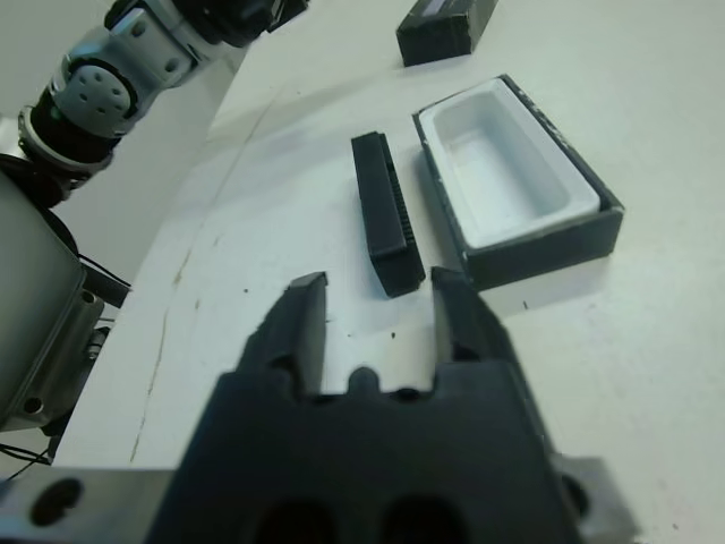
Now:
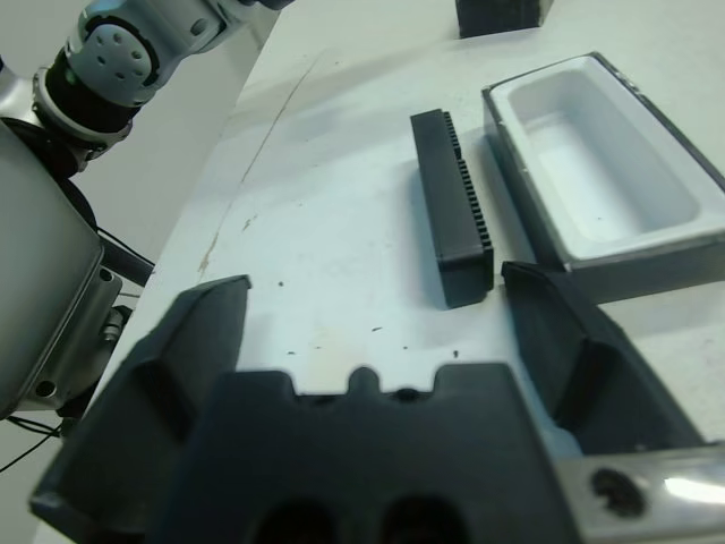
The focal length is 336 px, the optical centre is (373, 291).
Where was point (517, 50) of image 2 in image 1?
[451, 75]
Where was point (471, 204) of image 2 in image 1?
[399, 209]
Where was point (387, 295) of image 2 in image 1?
[337, 292]
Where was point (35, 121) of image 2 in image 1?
[22, 155]
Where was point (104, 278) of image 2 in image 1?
[87, 300]
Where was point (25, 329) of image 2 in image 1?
[12, 348]
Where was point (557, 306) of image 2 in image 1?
[455, 284]
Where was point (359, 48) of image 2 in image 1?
[318, 77]
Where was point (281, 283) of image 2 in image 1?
[246, 290]
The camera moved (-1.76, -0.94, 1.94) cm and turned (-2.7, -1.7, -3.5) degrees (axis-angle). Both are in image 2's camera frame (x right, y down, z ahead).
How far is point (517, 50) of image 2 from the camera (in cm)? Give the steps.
In image 1: (451, 75)
Lens distortion: small
Corrected for the turn = (451, 75) rotated by (2.7, 1.7, 3.5) degrees = (478, 56)
Disparity in x = 478 − 517 = -39 px
Pixels from centre = 478 − 373 = 105 px
Depth = (focal length × move right − pixels from centre × move ahead) ÷ disparity = (336 × (-1.76) − 105 × 1.94) ÷ (-39) = (-591.36 − 203.7) ÷ (-39) = -795.06 ÷ (-39) = 20.4 cm
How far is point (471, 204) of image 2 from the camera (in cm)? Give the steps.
In image 1: (399, 209)
Lens distortion: small
Corrected for the turn = (399, 209) rotated by (2.7, 1.7, 3.5) degrees = (415, 194)
Disparity in x = 415 − 471 = -56 px
Pixels from centre = 415 − 373 = 42 px
Depth = (focal length × move right − pixels from centre × move ahead) ÷ disparity = (336 × (-1.76) − 42 × 1.94) ÷ (-56) = (-591.36 − 81.48) ÷ (-56) = -672.84 ÷ (-56) = 12.0 cm
